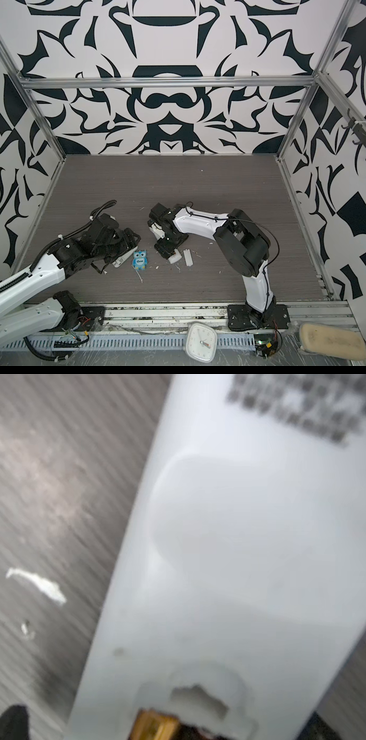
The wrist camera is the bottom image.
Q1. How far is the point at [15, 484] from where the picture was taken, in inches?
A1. 3.1 in

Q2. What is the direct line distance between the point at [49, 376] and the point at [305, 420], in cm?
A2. 5.1 cm

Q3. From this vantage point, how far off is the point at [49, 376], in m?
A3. 0.069 m

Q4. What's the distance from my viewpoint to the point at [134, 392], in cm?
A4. 6.9 cm

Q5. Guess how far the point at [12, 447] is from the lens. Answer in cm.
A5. 7.5 cm

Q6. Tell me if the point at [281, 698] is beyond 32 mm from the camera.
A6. Yes

